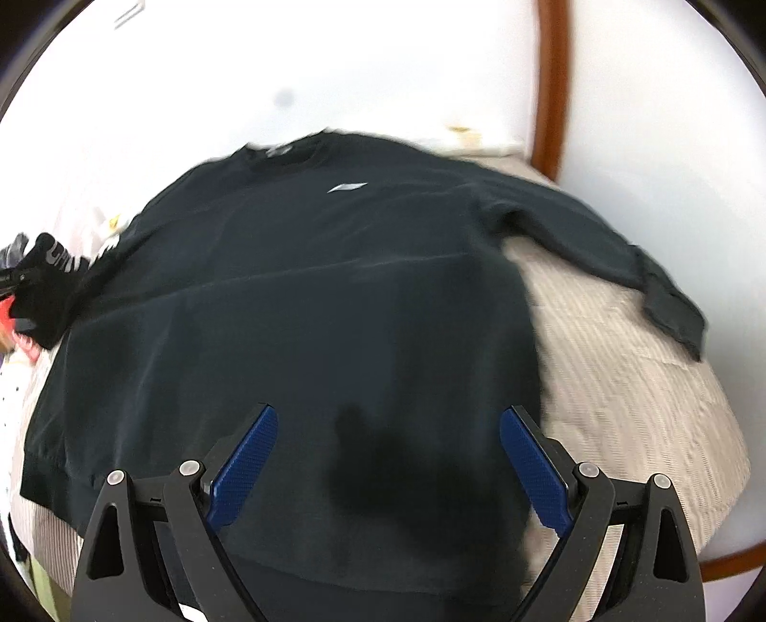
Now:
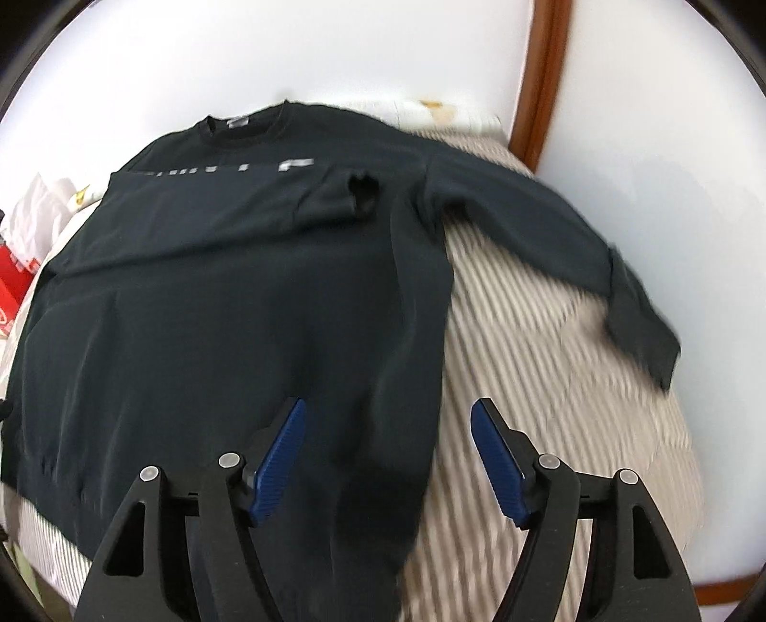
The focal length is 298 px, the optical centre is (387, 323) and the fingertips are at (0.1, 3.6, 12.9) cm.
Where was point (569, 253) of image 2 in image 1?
[605, 253]
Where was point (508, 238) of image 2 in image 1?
[553, 247]
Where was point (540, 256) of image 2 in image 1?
[582, 258]
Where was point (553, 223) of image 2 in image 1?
[586, 231]
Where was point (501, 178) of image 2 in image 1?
[536, 192]
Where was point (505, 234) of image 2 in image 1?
[550, 243]
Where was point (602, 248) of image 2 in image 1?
[627, 246]
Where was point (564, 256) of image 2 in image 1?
[601, 256]
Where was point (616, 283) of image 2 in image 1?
[647, 275]
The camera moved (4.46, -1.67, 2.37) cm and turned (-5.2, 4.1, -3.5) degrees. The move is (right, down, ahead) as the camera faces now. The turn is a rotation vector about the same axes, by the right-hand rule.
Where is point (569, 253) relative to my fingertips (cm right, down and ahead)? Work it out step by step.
Same point in image 1: (605, 253)
Lens distortion: too large to triangulate
Depth by eye ≈ 22.2 cm
Right of the camera ≈ 16.2 cm
Down from the camera ≈ -6.2 cm
Offset = (right, down, depth) − fingertips = (16.2, -6.2, 22.2) − (0.1, 3.6, 12.9) = (16.1, -9.8, 9.3) cm
Between the fingers? no
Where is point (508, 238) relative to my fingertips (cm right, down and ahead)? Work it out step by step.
Same point in image 1: (553, 247)
Lens distortion: too large to triangulate
Depth by eye ≈ 22.2 cm
Right of the camera ≈ 9.9 cm
Down from the camera ≈ -6.9 cm
Offset = (right, down, depth) − fingertips = (9.9, -6.9, 22.2) − (0.1, 3.6, 12.9) = (9.8, -10.5, 9.3) cm
Between the fingers? no
